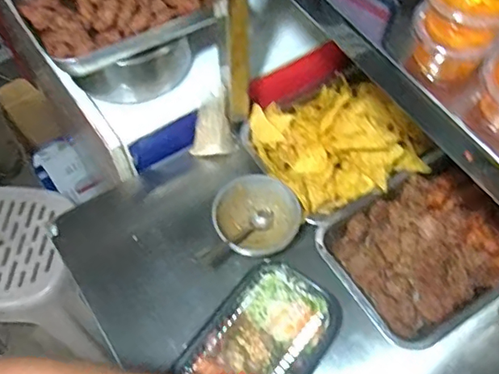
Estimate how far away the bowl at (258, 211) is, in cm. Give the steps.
Edge pixels: (211, 216), (304, 216)
True span ≈ 12.6 cm
Span in pixels = 304 - 211 = 93 px
Focal length ≈ 520 px
Distance from the camera = focal length · true span / span in pixels = 520 · 12.6 / 93 = 70.5 cm
